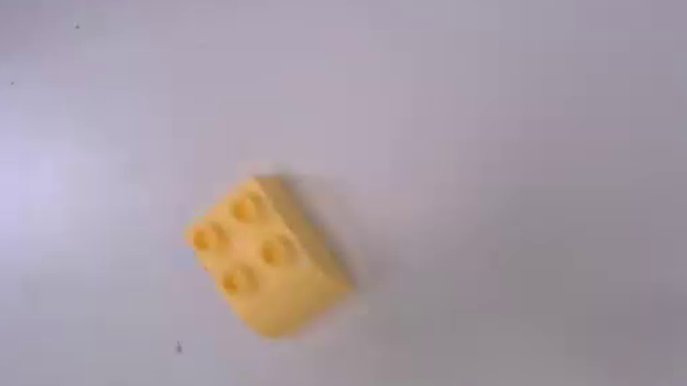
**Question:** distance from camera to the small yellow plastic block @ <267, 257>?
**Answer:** 15.9 cm

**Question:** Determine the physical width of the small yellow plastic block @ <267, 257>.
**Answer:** 3.5 cm

